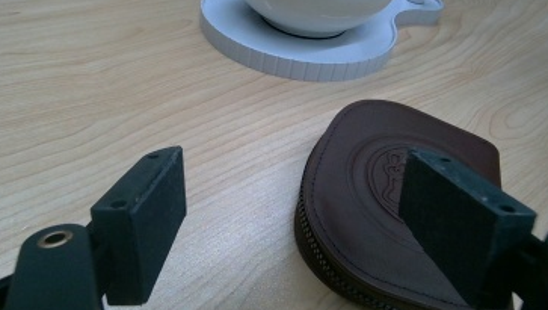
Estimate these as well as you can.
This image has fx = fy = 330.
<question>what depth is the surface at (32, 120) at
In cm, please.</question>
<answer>17.1 centimeters</answer>
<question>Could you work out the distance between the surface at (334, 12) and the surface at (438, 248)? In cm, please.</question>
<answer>17.8 centimeters</answer>
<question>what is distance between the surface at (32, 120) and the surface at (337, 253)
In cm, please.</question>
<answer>17.1 centimeters</answer>
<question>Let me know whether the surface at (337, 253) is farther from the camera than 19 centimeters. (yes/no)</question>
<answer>No</answer>
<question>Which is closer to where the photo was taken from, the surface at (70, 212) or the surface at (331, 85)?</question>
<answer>The surface at (70, 212)</answer>
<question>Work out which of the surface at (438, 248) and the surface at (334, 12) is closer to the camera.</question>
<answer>The surface at (438, 248)</answer>
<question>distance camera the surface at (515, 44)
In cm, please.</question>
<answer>33.2 centimeters</answer>
